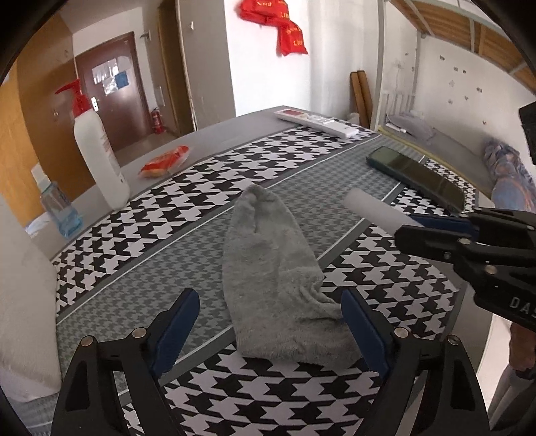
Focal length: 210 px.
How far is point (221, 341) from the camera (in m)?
0.12
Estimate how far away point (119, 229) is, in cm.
20.4
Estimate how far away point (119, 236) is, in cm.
19.6
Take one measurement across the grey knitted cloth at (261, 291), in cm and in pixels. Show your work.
True span ≈ 6.9 cm
Opposite edges: (228, 306), (319, 267)
Span in pixels = sqrt((319 - 228)^2 + (306 - 267)^2) = 99 px
